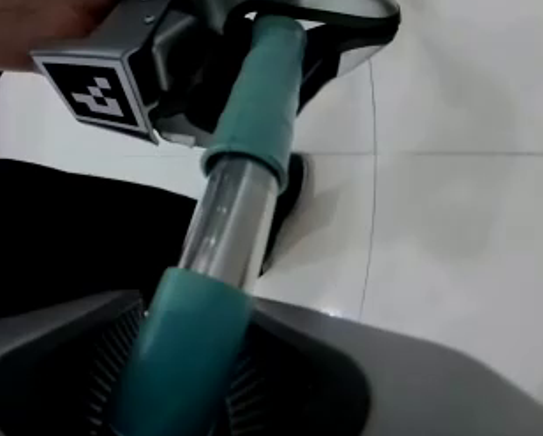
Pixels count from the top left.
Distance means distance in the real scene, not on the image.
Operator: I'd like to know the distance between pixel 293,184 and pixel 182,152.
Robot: 30 centimetres
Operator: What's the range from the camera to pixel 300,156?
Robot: 53 centimetres
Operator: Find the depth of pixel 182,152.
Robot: 63 centimetres
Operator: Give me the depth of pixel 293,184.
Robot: 53 centimetres
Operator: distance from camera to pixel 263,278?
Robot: 61 centimetres
